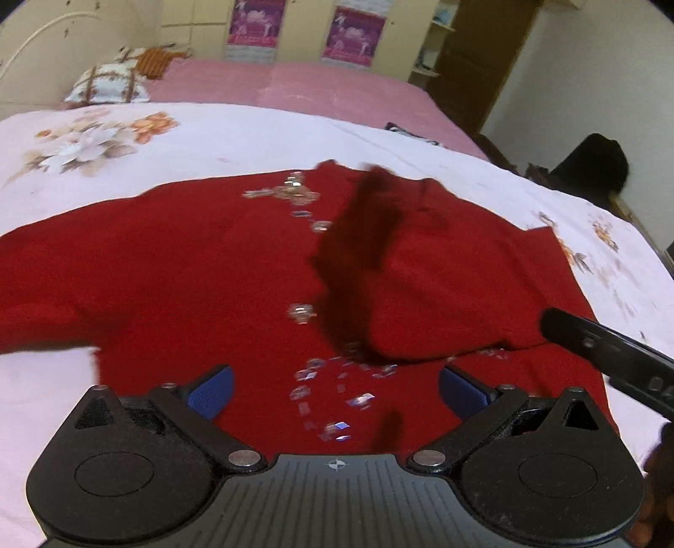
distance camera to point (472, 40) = 232.4 centimeters
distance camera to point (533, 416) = 7.7 centimeters
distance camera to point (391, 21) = 184.4 centimeters
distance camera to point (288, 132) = 32.7 centimeters
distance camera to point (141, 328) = 16.1 centimeters
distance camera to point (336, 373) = 17.3 centimeters
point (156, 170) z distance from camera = 23.5 centimeters
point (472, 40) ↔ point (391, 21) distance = 119.6 centimeters
